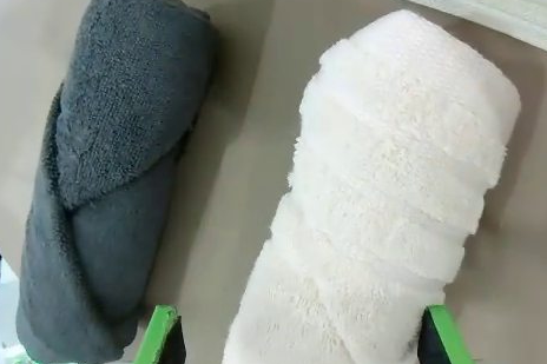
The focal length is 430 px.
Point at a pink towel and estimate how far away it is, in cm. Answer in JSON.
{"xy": [373, 251], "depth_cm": 13.1}
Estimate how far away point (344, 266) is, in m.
0.13
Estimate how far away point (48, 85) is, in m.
0.31
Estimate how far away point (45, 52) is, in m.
0.31
